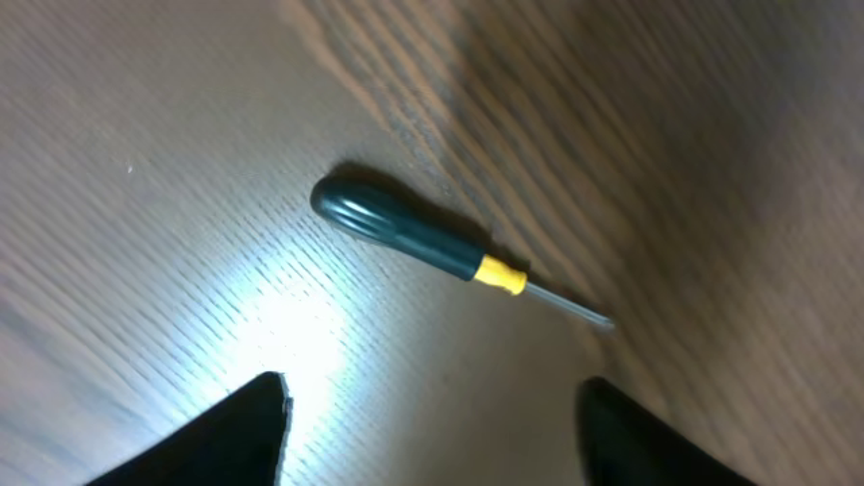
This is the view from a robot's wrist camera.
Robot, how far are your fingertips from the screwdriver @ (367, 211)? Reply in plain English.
Measured from the fingertips, the screwdriver @ (367, 211) is 10.3 cm away.
